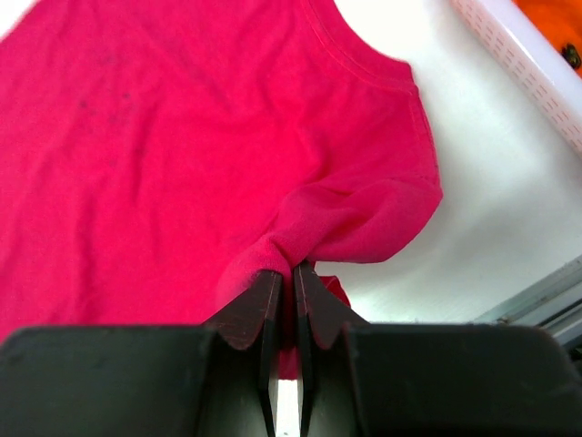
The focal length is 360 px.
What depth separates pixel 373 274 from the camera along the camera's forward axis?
0.297 m

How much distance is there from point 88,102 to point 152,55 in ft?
0.291

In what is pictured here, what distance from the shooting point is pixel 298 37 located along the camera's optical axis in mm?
312

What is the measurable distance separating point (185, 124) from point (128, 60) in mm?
93

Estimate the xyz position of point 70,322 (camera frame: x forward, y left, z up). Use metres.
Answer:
(0.371, 0.229, -0.110)

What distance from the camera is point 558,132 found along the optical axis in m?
0.260

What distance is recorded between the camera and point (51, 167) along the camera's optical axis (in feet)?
1.282

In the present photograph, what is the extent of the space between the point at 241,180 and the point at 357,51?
150 millimetres

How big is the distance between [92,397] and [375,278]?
0.283 meters

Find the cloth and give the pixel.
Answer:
(336, 223)

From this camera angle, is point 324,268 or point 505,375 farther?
point 324,268

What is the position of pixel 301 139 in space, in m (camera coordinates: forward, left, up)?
(0.309, -0.011, 0.067)

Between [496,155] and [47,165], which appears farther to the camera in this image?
[47,165]

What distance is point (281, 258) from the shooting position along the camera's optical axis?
0.444ft

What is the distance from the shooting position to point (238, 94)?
32.5cm

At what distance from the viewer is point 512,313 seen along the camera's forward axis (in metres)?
0.278

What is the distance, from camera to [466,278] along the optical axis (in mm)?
279

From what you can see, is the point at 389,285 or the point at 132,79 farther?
the point at 132,79
